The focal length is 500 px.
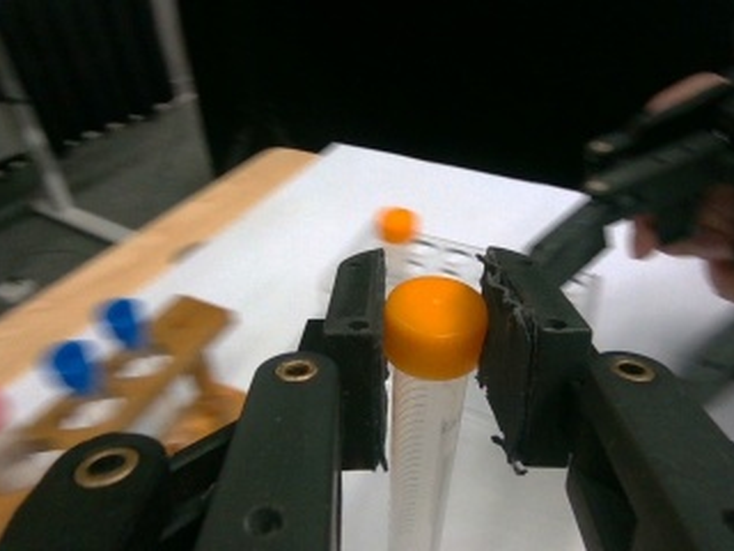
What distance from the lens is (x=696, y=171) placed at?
0.599 feet

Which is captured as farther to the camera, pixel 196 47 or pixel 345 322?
pixel 196 47

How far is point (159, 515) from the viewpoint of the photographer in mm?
57

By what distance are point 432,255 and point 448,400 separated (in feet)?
0.765

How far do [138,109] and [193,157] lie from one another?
0.485m

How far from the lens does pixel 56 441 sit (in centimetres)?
20.1

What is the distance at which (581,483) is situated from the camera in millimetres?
68

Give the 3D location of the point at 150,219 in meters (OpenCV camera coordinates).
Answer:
(-0.712, -0.185, 1.660)

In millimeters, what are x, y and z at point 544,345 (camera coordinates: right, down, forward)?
(25, 10, 70)

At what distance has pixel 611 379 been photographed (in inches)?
2.56

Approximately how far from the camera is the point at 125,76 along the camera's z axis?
85.41 inches

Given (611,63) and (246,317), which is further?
(611,63)

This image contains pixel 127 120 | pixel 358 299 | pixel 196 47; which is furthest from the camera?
pixel 127 120

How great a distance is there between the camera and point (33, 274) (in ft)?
4.701

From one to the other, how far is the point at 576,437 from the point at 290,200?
1.575 feet

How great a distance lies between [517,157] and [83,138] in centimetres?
184.2

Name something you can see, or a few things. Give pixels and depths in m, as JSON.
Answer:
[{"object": "orange cap", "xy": [432, 334], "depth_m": 0.089}]

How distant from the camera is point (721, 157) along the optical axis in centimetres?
18.2
